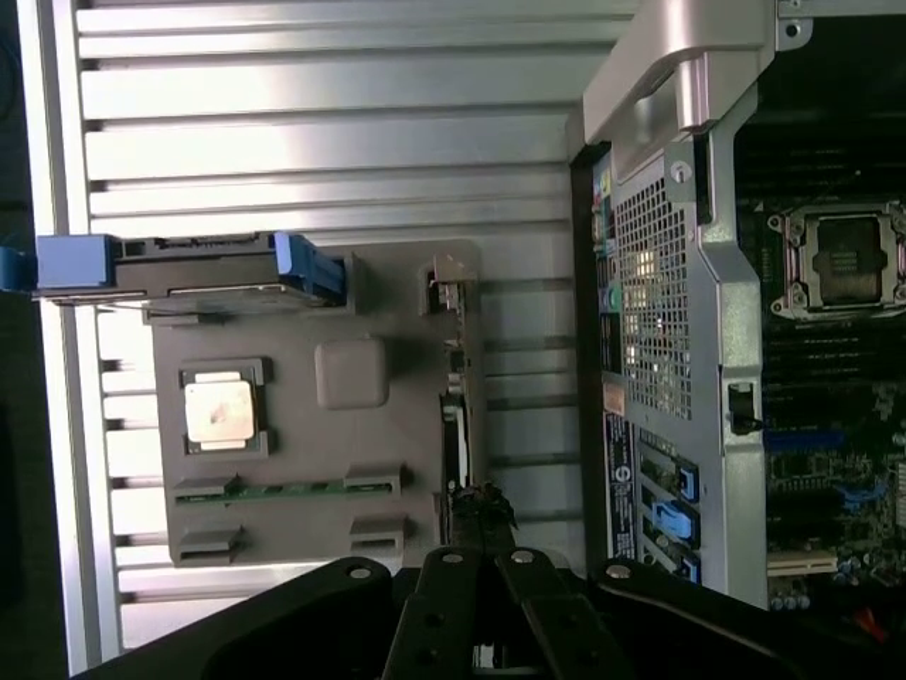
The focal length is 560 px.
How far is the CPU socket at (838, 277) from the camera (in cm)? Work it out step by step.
Physical size ≈ 7.4 cm
Opposite edges: (836, 206), (840, 319)
Apparent size = √((840 - 836)² + (319 - 206)²) = 113 px
Distance = focal length · physical size / apparent size = 560 · 7.4 / 113 = 36.7 cm
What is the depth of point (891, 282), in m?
0.36
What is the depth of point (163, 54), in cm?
37.0
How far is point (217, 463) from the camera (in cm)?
36.8
